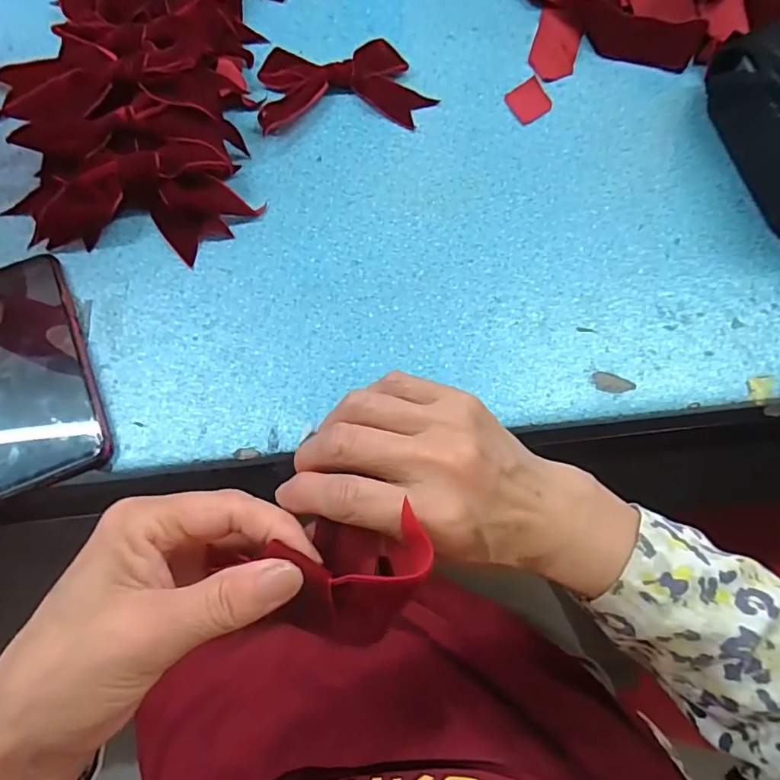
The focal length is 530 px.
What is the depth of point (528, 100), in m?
0.43
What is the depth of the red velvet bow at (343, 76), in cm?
43.0
